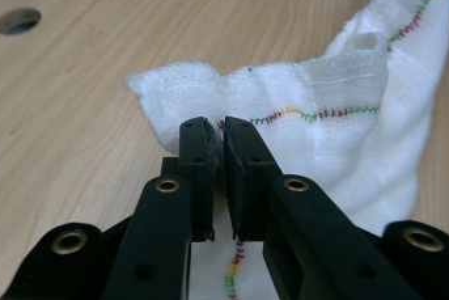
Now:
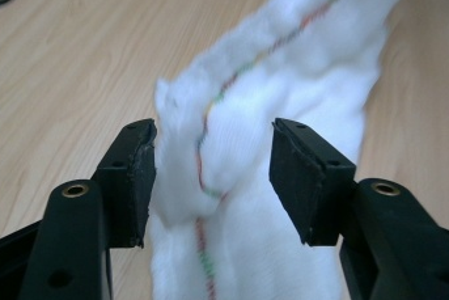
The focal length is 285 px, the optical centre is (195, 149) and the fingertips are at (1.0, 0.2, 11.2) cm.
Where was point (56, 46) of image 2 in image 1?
[76, 75]
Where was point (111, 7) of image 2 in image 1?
[130, 37]
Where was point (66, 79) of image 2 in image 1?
[84, 110]
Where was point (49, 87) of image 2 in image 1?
[68, 117]
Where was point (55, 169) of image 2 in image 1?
[71, 204]
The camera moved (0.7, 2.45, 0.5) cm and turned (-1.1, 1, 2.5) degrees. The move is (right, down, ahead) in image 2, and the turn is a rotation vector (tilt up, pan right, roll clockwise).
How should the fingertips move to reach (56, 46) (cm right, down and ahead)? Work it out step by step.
Match in image 1: (76, 75)
Lens distortion: small
With the camera's turn undone = (76, 75) rotated by (1.1, -1, -2.5) degrees = (66, 74)
Parallax in y = 74 − 46 = 28 px
Pixels from centre = 74 − 149 = -75 px
Depth = (focal length × move down − pixels from centre × move ahead) / parallax = (285 × 2.45 − (-75) × 0.5) / 28 = (698.25 − (-37.5)) / 28 = 735.75 / 28 = 26.3 cm
Right of the camera = (x − centre x) × depth / focal length = (56 − 195) × 26.3 / 285 = -12.8 cm
Down from the camera = (y − centre y) × depth / focal length = (46 − 149) × 26.3 / 285 = -9.5 cm
Offset = (right, down, depth) − fingertips = (-12.8, -9.5, 26.3) − (1.0, 0.2, 11.2) = (-13.8, -9.7, 15.1) cm
Would the fingertips close on that exact spot? no
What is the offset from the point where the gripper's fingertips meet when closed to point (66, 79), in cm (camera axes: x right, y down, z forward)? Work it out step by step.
Match in image 1: (84, 110)
Lens distortion: small
With the camera's turn undone = (84, 110) rotated by (1.1, -1, -2.5) degrees = (76, 109)
Parallax in y = 109 − 79 = 30 px
Pixels from centre = 109 − 149 = -40 px
Depth = (focal length × move down − pixels from centre × move ahead) / parallax = (285 × 2.45 − (-40) × 0.5) / 30 = (698.25 − (-20)) / 30 = 718.25 / 30 = 23.9 cm
Right of the camera = (x − centre x) × depth / focal length = (66 − 195) × 23.9 / 285 = -10.8 cm
Down from the camera = (y − centre y) × depth / focal length = (79 − 149) × 23.9 / 285 = -5.9 cm
Offset = (right, down, depth) − fingertips = (-10.8, -5.9, 23.9) − (1.0, 0.2, 11.2) = (-11.8, -6.1, 12.7) cm
Would the fingertips close on that exact spot? no
